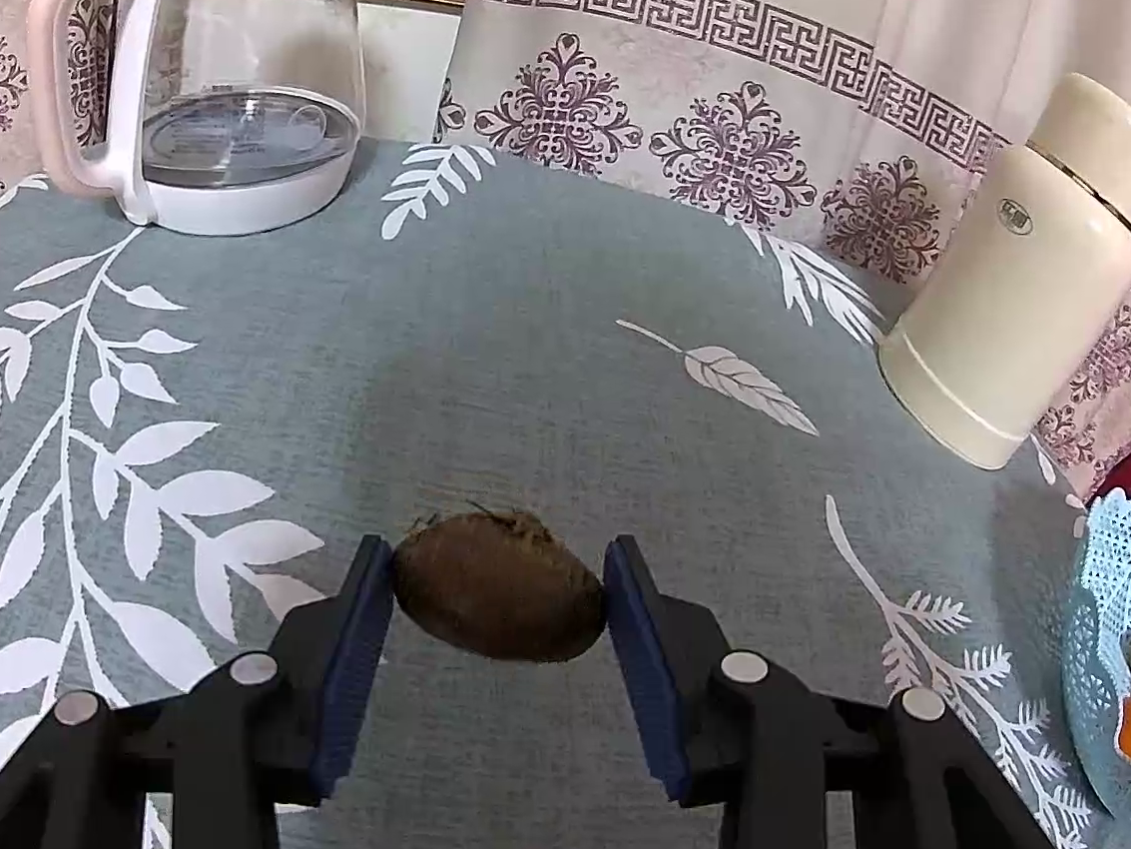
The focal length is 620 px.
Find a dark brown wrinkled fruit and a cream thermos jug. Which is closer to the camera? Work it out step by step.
Dark brown wrinkled fruit: at (486, 581), depth ≈ 10.8 cm
Cream thermos jug: at (996, 279), depth ≈ 25.8 cm
Depths: 10.8 < 25.8
Closer to the camera: dark brown wrinkled fruit
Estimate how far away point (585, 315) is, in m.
0.300
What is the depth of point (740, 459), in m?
0.246
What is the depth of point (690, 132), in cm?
46.0
